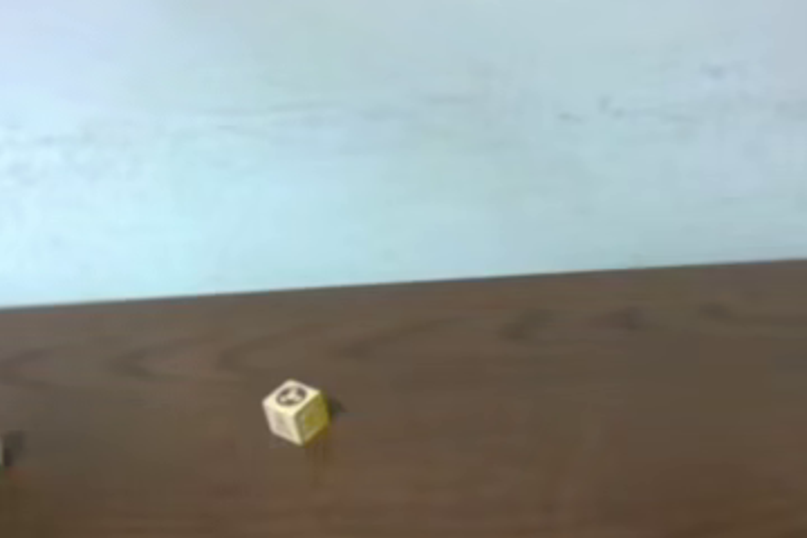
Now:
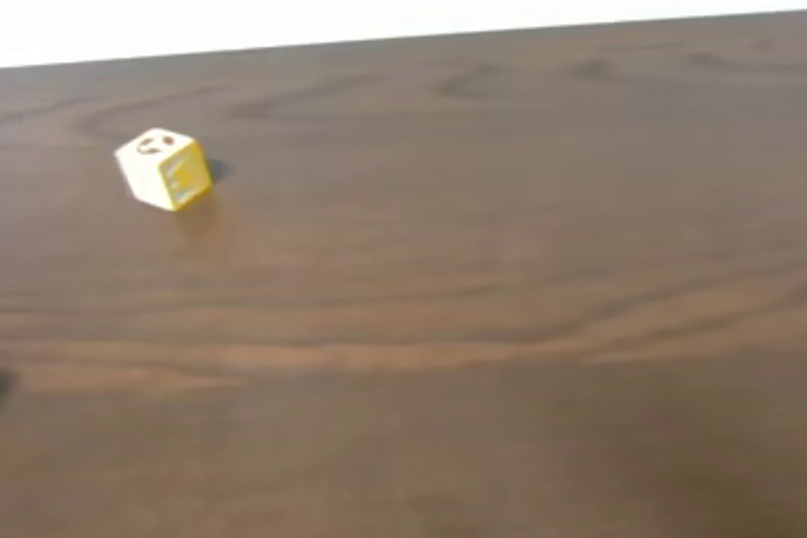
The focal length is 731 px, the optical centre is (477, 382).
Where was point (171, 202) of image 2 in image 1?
[300, 438]
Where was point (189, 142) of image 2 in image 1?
[316, 393]
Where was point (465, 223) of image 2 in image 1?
[528, 465]
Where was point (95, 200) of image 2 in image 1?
[240, 432]
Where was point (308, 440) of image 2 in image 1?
out of view
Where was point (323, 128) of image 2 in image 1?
[414, 370]
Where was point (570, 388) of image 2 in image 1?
out of view
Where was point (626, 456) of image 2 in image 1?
out of view
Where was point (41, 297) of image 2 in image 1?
[207, 521]
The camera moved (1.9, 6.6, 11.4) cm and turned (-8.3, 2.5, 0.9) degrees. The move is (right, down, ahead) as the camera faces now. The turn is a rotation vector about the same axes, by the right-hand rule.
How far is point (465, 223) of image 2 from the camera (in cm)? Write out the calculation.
Same point in image 1: (528, 465)
Lens distortion: small
Without the rotation = (528, 465) rotated by (8.3, -2.5, -0.9) degrees = (496, 358)
Parallax in y = 358 - 223 = 135 px
Pixels from centre = 358 - 382 = -24 px
Depth = (focal length * move down - pixels from centre * move ahead) / parallax = (731 * 6.6 - (-24) * 11.4) / 135 = (4824.6 - (-273.6)) / 135 = 5098.2 / 135 = 37.8 cm
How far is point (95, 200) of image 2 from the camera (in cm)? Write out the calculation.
Same point in image 1: (240, 432)
Lens distortion: small
Without the rotation = (240, 432) rotated by (8.3, -2.5, -0.9) degrees = (204, 330)
Parallax in y = 330 - 200 = 130 px
Pixels from centre = 330 - 382 = -52 px
Depth = (focal length * move down - pixels from centre * move ahead) / parallax = (731 * 6.6 - (-52) * 11.4) / 130 = (4824.6 - (-592.8)) / 130 = 5417.4 / 130 = 41.7 cm
